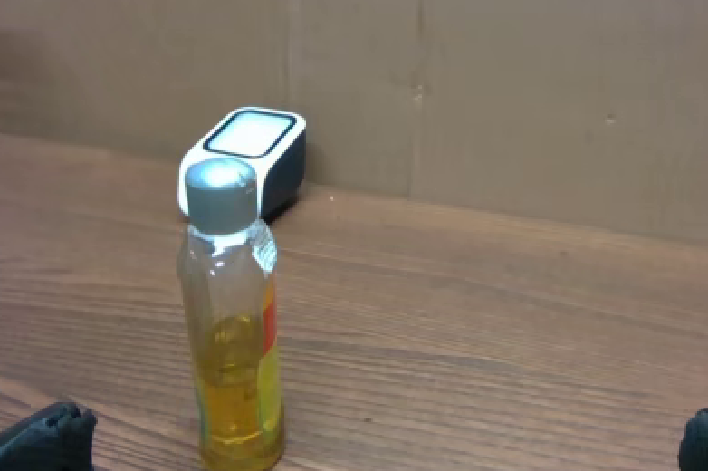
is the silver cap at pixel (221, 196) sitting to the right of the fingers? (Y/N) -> N
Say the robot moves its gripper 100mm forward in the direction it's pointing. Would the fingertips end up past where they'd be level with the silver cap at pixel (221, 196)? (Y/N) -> N
